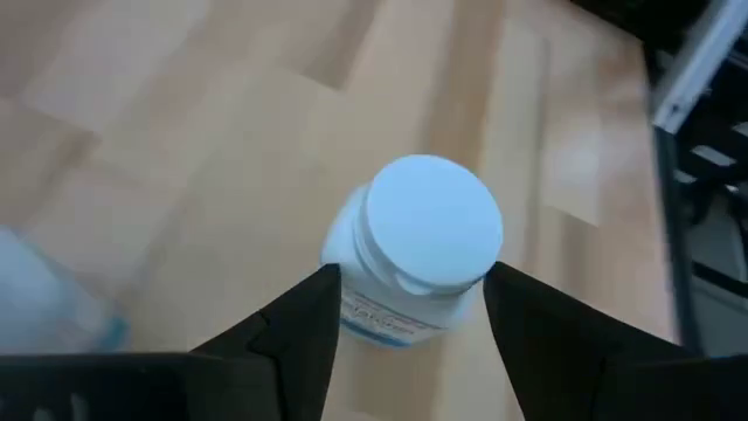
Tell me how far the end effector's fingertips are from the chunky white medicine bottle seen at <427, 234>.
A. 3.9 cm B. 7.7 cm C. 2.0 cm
C
